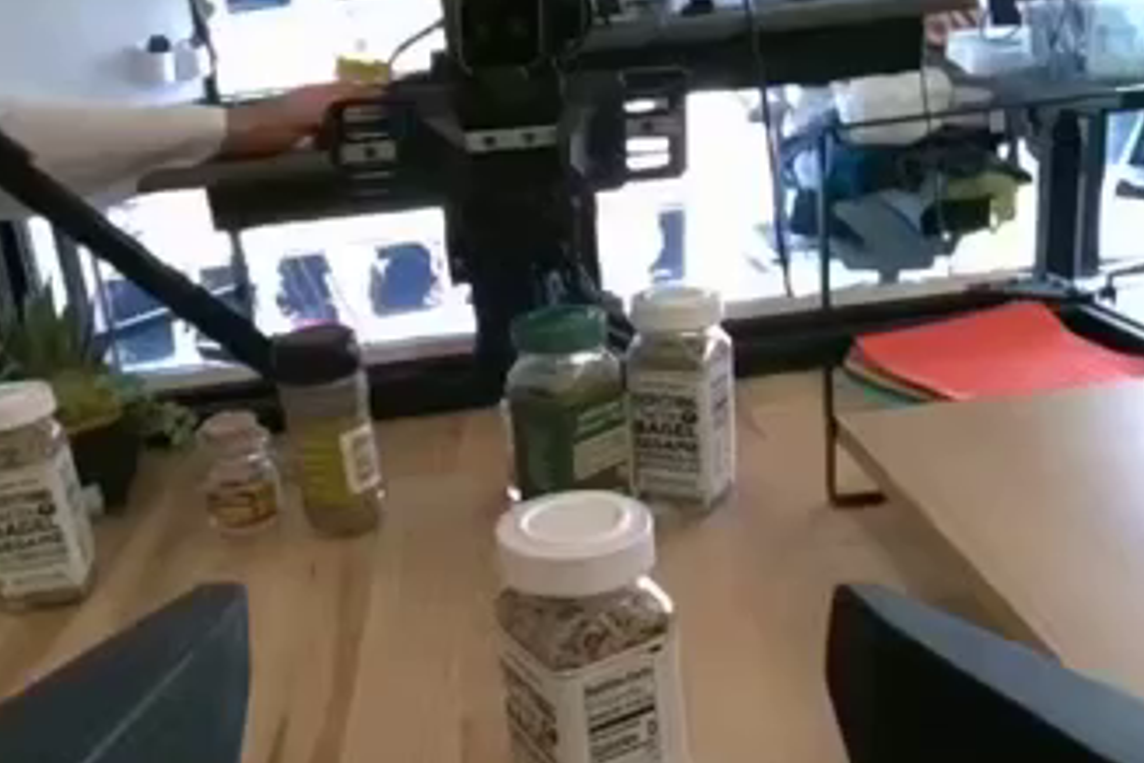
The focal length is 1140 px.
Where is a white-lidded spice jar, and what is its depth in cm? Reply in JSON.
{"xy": [683, 355], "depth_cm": 54.5}
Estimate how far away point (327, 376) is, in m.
0.573
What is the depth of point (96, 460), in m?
0.658
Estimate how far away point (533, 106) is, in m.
0.557
